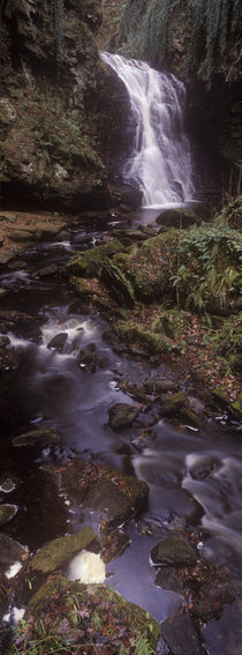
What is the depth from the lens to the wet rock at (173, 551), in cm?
282.4
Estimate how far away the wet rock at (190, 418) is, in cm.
438.3
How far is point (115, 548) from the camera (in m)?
2.945
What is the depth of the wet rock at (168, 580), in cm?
268.9
